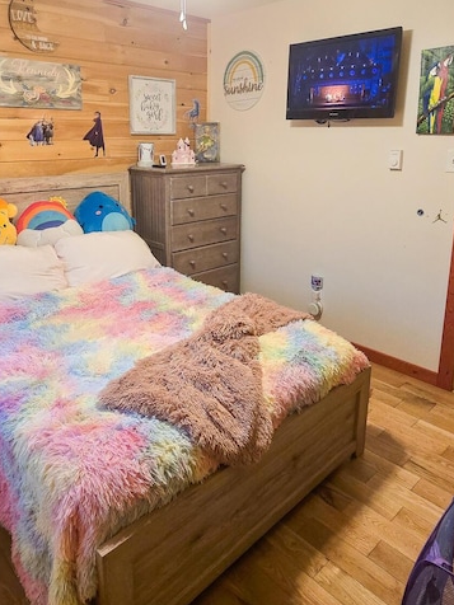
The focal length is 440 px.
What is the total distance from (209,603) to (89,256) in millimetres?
1666

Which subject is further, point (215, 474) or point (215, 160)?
point (215, 160)

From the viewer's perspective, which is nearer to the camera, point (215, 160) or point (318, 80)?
point (318, 80)

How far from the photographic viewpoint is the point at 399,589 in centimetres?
161

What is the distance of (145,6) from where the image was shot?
2.78 meters

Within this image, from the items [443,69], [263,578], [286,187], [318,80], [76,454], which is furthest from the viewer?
[286,187]

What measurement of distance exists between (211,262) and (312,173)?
98 centimetres

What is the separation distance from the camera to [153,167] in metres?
2.98

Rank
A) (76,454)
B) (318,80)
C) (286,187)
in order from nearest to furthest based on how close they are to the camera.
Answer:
(76,454) → (318,80) → (286,187)

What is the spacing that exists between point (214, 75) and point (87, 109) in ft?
3.74

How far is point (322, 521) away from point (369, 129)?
205cm

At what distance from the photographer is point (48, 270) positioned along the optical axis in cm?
230

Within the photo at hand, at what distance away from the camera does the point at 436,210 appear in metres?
2.46

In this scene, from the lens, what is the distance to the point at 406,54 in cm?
231

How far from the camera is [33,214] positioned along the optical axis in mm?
2517

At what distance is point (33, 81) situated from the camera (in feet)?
8.00

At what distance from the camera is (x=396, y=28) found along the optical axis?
2.25 meters

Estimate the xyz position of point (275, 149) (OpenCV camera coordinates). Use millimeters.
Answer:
(345, -1129, 3079)

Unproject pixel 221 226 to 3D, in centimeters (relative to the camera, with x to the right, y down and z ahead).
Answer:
(-5, -60, 331)

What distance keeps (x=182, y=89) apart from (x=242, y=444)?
2785mm

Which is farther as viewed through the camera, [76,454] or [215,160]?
[215,160]

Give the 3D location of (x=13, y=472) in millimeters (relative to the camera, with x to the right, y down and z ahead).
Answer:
(-611, 466, 1310)

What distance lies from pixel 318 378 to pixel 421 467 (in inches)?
31.1
